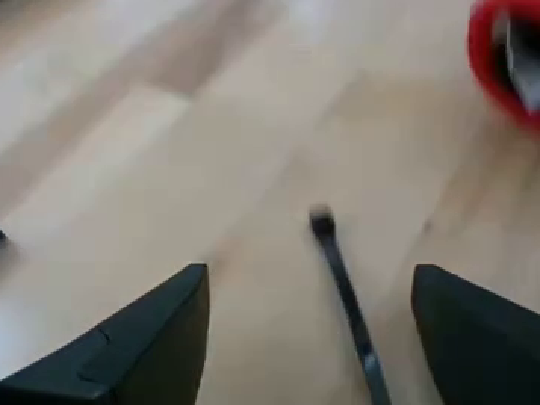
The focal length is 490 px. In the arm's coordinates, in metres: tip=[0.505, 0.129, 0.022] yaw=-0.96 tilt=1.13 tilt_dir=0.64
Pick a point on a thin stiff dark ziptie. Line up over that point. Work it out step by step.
Thin stiff dark ziptie: pixel (322, 224)
Where the gripper would land: (315, 328)
Offset right in the picture ≈ 0.005 m
Offset up in the picture ≈ 0.031 m
Picture right, in the arm's axes = (cos(yaw), sin(yaw)) = (cos(-0.96), sin(-0.96)) = (0.574, -0.819)
Picture up, in the arm's axes = (-sin(yaw), cos(yaw)) = (0.819, 0.574)
Move = offset right × picture right + offset up × picture up = 0.005 × (0.574, -0.819) + 0.031 × (0.819, 0.574) = (0.028, 0.014) m
Target = tip + move = (0.505, 0.129) + (0.028, 0.014) = (0.533, 0.143) m
Distance to move = √(0.028² + 0.014²) = 0.031 m
Lined up before the move (within 0.02 m)? 0.031 ≥ 0.02, so no
